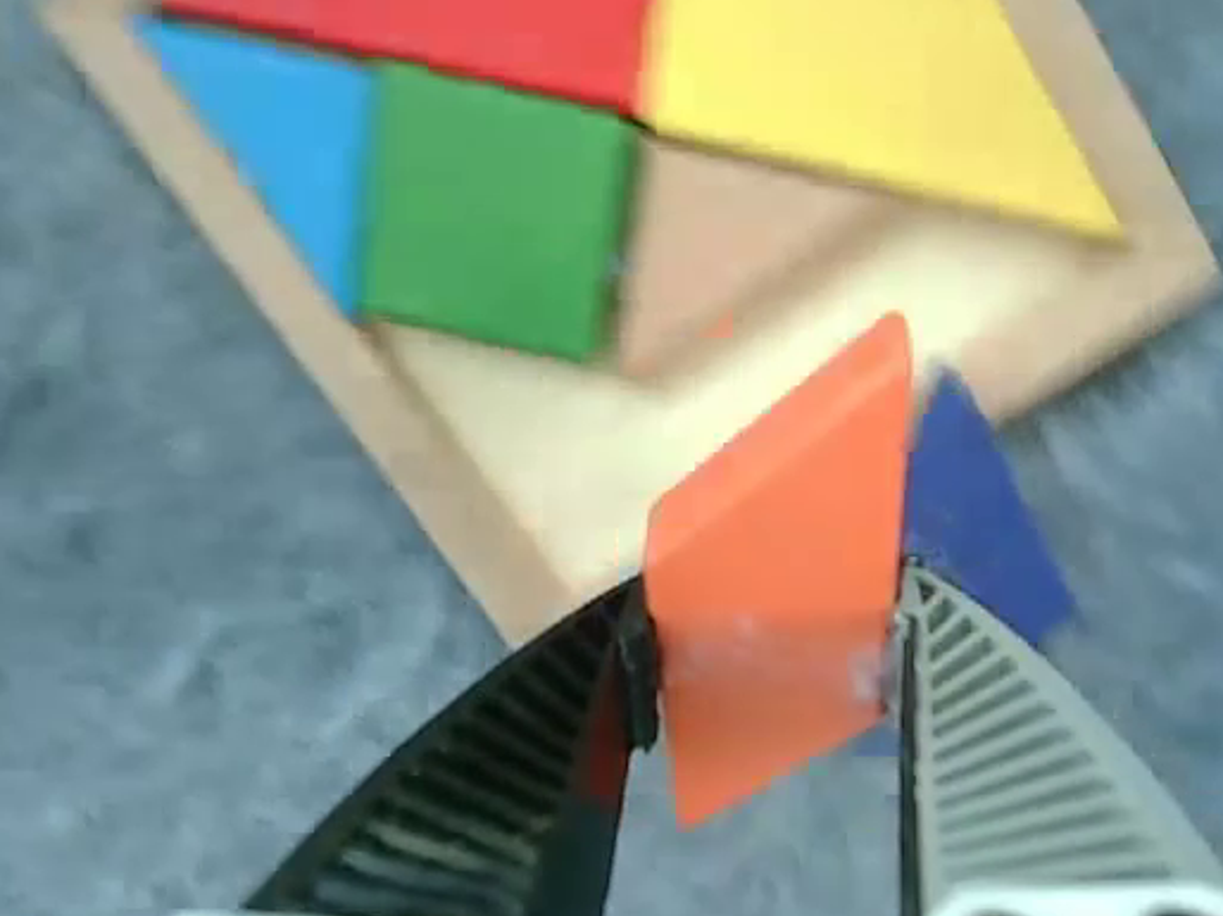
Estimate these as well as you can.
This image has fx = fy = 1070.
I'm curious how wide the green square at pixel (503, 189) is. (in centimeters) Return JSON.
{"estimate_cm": 3.6}
